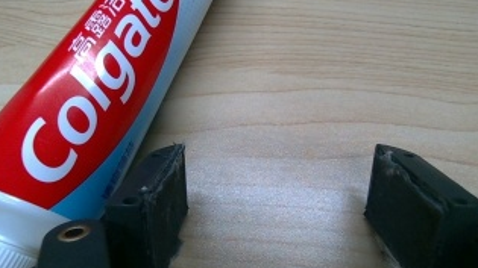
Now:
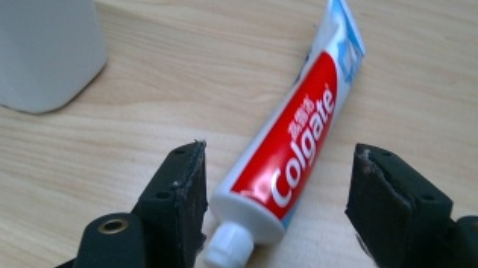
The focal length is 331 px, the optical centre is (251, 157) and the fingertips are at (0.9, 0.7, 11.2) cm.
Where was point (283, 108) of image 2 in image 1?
[79, 19]
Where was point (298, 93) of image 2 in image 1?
out of view
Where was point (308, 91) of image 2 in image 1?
out of view
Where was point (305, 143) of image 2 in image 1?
[105, 64]
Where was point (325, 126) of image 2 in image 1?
[156, 33]
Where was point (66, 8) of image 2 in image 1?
out of view
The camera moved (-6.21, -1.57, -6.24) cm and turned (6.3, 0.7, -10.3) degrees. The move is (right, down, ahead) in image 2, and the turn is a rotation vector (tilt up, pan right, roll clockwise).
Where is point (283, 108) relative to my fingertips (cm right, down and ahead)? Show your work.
Match in image 1: (79, 19)
Lens distortion: small
With the camera's turn undone = (79, 19) rotated by (-6.3, -0.7, 10.3) degrees = (105, 32)
Parallax in x = 105 - 283 = -178 px
Pixels from centre = 105 - 251 = -146 px
Depth = (focal length × move right - pixels from centre × move ahead) / parallax = (331 × (-6.21) - (-146) × (-6.24)) / (-178) = (-2055.51 - 911.04) / (-178) = -2966.55 / (-178) = 16.7 cm
Right of the camera = (x - centre x) × depth / focal length = (283 - 251) × 16.7 / 331 = 1.6 cm
Down from the camera = (y - centre y) × depth / focal length = (108 - 157) × 16.7 / 331 = -2.5 cm
Offset = (right, down, depth) - fingertips = (1.6, -2.5, 16.7) - (0.9, 0.7, 11.2) = (0.7, -3.2, 5.5) cm
Would the fingertips close on that exact spot? no
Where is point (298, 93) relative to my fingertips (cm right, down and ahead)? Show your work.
Match in image 1: out of view, so can't triangulate
Depth ≈ 17.0 cm
Right of the camera = (x - centre x) × depth / focal length = (298 - 251) × 17.0 / 331 = 2.4 cm
Down from the camera = (y - centre y) × depth / focal length = (93 - 157) × 17.0 / 331 = -3.3 cm
Offset = (right, down, depth) - fingertips = (2.4, -3.3, 17.0) - (0.9, 0.7, 11.2) = (1.5, -4.0, 5.8) cm
Would the fingertips close on that exact spot? no
